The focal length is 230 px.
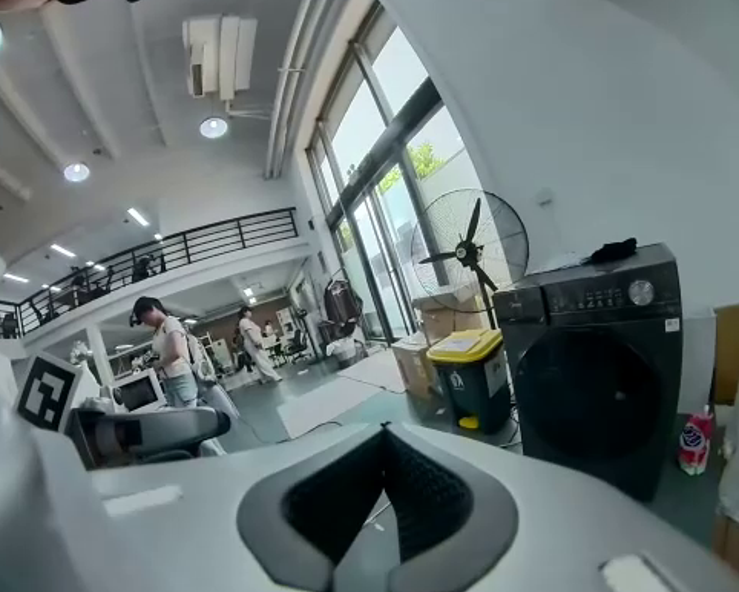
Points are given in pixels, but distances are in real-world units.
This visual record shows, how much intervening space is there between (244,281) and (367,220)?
4228 millimetres

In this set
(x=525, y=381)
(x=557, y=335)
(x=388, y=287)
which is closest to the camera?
(x=557, y=335)

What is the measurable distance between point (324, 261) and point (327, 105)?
3002 millimetres

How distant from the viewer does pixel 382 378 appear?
2595mm

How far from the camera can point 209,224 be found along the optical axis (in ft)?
15.147

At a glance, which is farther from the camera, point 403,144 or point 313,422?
point 403,144

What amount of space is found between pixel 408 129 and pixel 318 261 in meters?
3.404

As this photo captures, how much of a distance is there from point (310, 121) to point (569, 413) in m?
5.391

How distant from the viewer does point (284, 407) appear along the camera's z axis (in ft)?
8.463

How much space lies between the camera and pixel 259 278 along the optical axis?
604.4 cm

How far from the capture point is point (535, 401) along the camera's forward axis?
700 mm

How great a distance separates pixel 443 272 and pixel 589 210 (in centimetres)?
159.8

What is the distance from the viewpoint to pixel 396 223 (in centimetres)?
297.3

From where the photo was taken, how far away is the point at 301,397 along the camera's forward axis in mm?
2755

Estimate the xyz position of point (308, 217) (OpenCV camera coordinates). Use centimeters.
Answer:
(-131.1, -170.7, 486.1)

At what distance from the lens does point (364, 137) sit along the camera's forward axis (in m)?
3.003

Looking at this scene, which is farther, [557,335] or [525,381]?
[525,381]

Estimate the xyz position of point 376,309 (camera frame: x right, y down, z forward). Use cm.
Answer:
(11.4, 21.8, 388.7)

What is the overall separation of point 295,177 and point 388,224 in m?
3.282

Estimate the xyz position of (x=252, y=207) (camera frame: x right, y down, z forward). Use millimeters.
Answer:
(-2787, -2106, 5105)

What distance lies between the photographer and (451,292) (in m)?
1.751

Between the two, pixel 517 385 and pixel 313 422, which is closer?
pixel 517 385

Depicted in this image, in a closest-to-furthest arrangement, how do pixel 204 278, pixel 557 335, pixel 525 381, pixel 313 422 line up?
pixel 557 335 < pixel 525 381 < pixel 313 422 < pixel 204 278
